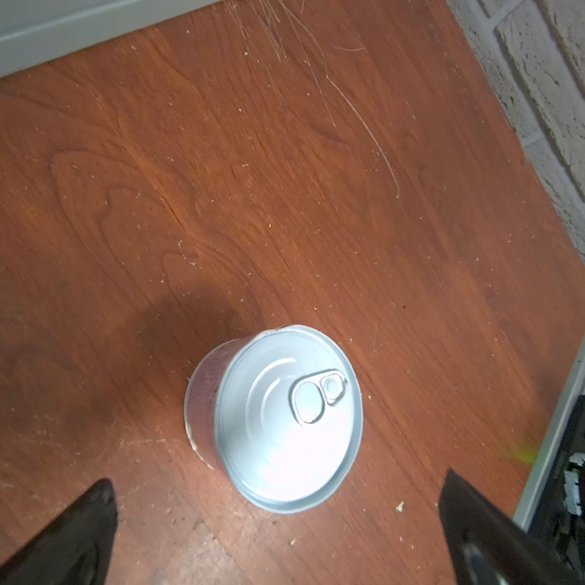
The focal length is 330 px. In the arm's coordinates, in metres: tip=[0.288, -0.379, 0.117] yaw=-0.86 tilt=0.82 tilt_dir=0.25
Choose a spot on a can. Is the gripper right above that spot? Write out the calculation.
Can: pixel (289, 420)
Where the gripper would land: (231, 467)
Error right in the picture ≈ 0.026 m
Error up in the picture ≈ 0.015 m
Picture right, in the arm's axes = (cos(yaw), sin(yaw)) = (cos(-0.86), sin(-0.86)) = (0.652, -0.758)
Picture up, in the arm's axes = (-sin(yaw), cos(yaw)) = (0.758, 0.652)
Move = error right × picture right + error up × picture up = 0.026 × (0.652, -0.758) + 0.015 × (0.758, 0.652) = (0.028, -0.010) m
Target = tip + move = (0.288, -0.379) + (0.028, -0.010) = (0.316, -0.389) m
Distance to move = √(0.028² + (-0.010)²) = 0.030 m
Lined up (within 0.02 m)? 0.030 ≥ 0.02, so no
